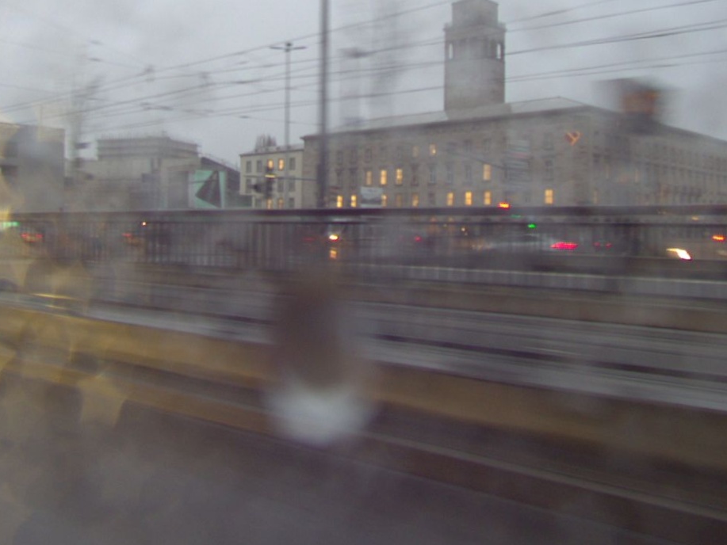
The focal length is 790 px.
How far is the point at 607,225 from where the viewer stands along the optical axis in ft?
34.3

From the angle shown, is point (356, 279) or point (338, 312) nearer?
point (338, 312)

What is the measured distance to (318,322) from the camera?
523 inches

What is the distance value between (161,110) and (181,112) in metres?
0.85

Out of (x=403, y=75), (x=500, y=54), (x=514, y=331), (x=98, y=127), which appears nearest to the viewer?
(x=514, y=331)

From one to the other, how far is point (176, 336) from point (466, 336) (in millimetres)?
6491

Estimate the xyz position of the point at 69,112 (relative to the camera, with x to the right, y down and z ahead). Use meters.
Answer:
(-7.66, -4.04, 19.74)

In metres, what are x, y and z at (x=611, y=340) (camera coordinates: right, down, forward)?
(3.07, 0.80, 10.34)

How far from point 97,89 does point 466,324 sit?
12952mm

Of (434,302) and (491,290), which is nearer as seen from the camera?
(434,302)

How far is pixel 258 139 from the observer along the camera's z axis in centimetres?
3211

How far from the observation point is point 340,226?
13.1 meters

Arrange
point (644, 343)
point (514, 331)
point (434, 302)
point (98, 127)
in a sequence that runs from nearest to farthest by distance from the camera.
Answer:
point (644, 343) → point (514, 331) → point (434, 302) → point (98, 127)

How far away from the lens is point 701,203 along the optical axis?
269 ft

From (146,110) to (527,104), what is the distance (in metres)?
25.7

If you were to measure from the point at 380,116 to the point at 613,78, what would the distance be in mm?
3850

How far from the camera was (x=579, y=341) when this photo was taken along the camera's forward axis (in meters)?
10.6

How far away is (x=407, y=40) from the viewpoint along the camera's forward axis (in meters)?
14.3

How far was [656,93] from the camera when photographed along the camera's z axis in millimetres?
26381

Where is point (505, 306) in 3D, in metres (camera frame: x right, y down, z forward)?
(1.92, 0.44, 11.21)

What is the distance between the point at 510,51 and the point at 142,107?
25.0 m

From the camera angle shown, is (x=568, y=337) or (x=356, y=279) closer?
(x=568, y=337)

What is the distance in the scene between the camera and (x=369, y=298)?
1262cm
